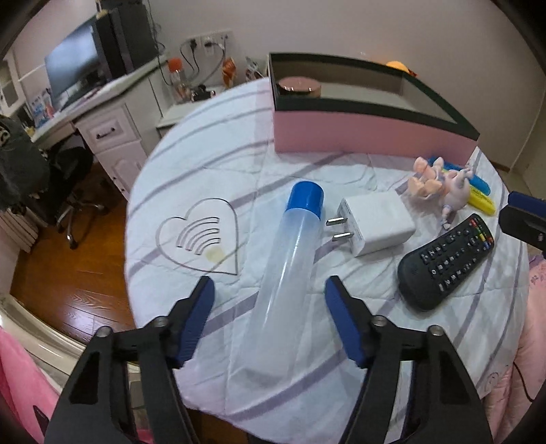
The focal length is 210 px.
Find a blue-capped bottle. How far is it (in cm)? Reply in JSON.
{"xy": [268, 350], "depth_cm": 10.1}
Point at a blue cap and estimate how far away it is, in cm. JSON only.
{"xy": [307, 196], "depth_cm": 13.6}
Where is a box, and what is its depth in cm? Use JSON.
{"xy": [370, 108], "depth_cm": 15.6}
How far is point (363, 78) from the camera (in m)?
0.299
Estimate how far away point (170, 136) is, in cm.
23.1
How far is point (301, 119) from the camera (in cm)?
16.9
